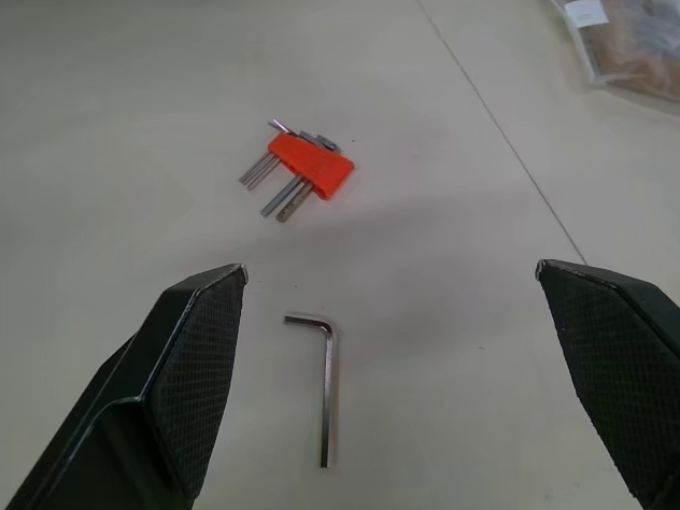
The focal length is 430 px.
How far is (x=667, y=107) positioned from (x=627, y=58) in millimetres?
58

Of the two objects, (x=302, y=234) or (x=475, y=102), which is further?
(x=475, y=102)

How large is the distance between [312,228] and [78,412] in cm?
18.5

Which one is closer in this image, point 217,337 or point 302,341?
point 217,337

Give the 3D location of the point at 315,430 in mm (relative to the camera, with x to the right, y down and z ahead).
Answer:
(-10, 76, 183)

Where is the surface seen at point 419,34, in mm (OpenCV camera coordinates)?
(65, -181, 348)

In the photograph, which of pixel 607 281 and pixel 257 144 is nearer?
pixel 607 281

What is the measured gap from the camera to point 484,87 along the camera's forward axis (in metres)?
0.335

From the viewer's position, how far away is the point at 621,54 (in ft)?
1.201

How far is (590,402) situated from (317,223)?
174mm

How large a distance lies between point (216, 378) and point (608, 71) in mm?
418

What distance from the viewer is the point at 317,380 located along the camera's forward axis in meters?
0.194

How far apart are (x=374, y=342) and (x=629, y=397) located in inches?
5.64

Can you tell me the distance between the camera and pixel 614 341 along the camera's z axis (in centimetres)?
7.5

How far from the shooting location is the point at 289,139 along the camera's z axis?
0.839 ft

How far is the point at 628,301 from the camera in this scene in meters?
0.072

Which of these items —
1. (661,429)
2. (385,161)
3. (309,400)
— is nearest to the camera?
(661,429)

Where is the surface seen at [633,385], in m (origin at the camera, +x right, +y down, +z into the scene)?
(0.048, 0.022, 0.070)

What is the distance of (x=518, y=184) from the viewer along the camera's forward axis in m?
0.293

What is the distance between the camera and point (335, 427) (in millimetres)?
186

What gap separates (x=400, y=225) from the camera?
0.250 meters

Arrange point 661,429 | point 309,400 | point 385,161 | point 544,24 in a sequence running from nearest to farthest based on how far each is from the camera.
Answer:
point 661,429
point 309,400
point 385,161
point 544,24

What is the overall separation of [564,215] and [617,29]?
0.210 m
